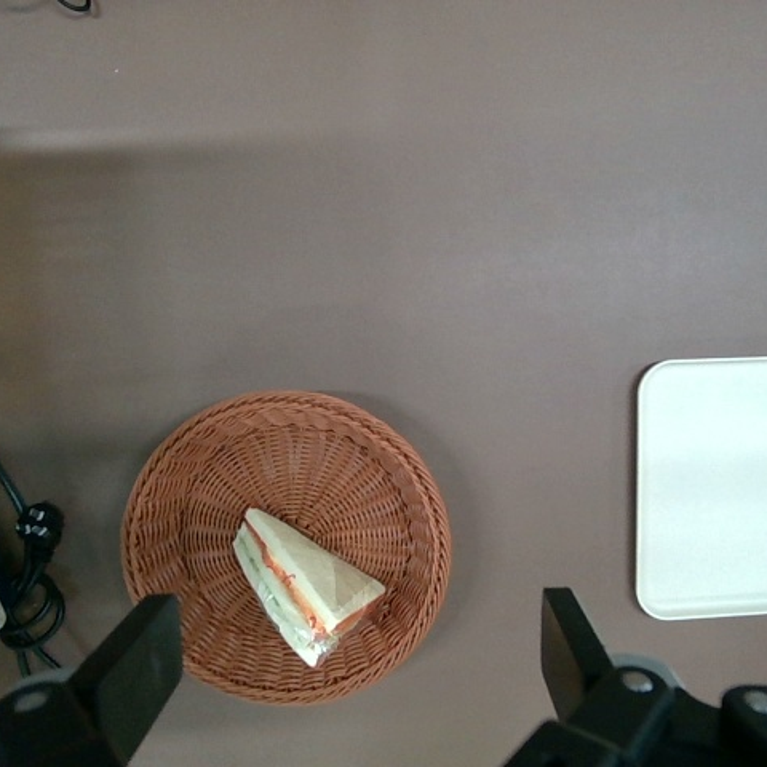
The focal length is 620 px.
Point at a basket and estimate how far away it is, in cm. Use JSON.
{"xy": [200, 481], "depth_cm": 58.3}
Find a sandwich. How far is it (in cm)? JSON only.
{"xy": [304, 585], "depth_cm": 51.1}
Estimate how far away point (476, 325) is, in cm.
59.4
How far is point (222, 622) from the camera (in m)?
0.60
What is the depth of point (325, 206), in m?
0.57
